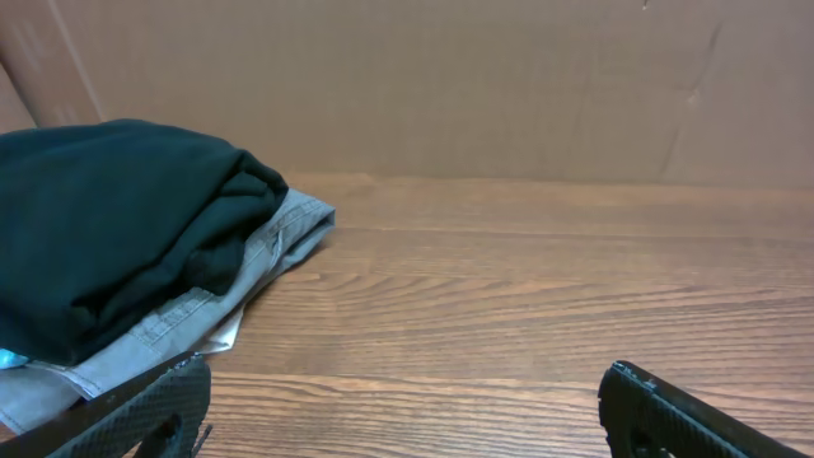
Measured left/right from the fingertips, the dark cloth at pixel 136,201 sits 18.0 centimeters left.
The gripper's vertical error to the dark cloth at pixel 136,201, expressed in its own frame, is 3.0 centimeters down.
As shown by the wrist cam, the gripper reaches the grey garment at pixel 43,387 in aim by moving down.
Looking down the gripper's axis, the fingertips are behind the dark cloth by 18.1 centimeters.
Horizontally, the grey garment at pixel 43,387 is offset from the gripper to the left.
